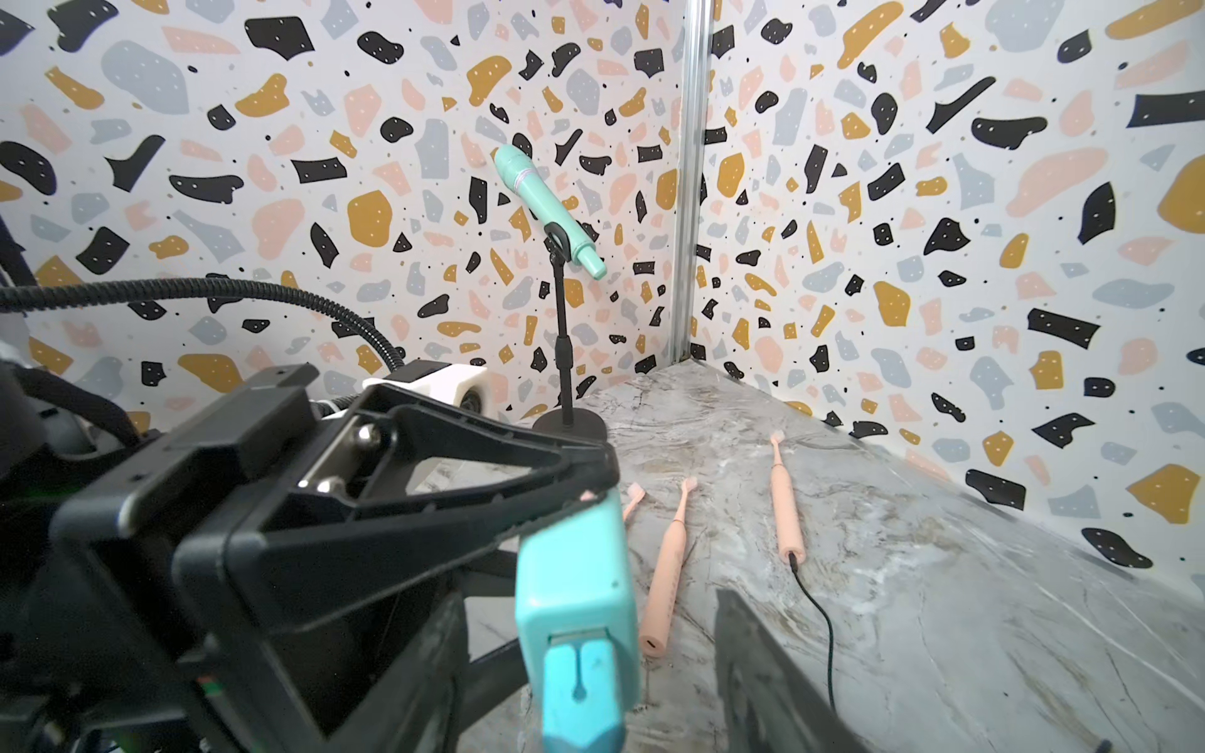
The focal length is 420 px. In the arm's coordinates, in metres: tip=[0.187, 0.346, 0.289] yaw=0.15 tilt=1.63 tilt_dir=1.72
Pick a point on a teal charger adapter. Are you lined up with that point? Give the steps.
Teal charger adapter: pixel (573, 587)
Where the gripper would land if lowered straight down: (596, 615)
Error right in the image ≈ -0.005 m
Error up in the image ≈ -0.004 m
Image right, in the arm's axes = (cos(yaw), sin(yaw)) = (cos(0.15), sin(0.15)) = (0.989, 0.149)
Image up, in the arm's axes = (-sin(yaw), cos(yaw)) = (-0.149, 0.989)
Move = error right × image right + error up × image up = -0.005 × (0.989, 0.149) + (-0.004) × (-0.149, 0.989) = (-0.004, -0.005) m
Goal = tip + move = (0.187, 0.346) + (-0.004, -0.005) = (0.183, 0.341) m
Distance to move = √((-0.004)² + (-0.005)²) = 0.006 m
Lined up (within 0.02 m)? 0.006 < 0.02, so yes
